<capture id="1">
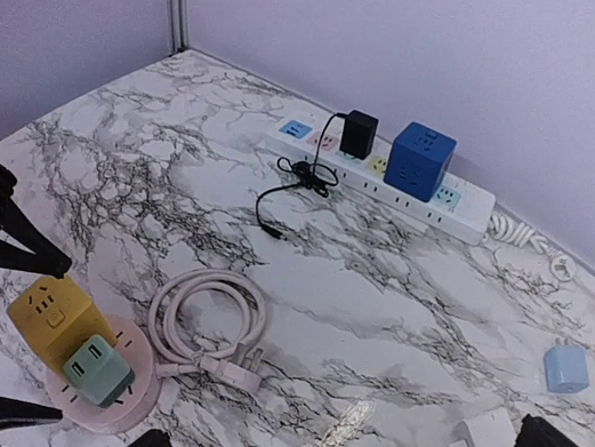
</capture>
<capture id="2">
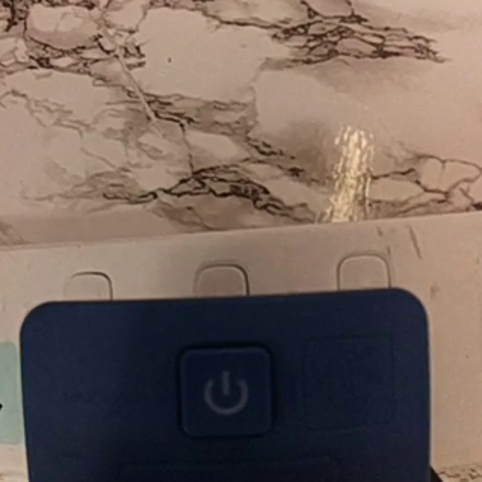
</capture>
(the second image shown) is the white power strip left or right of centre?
right

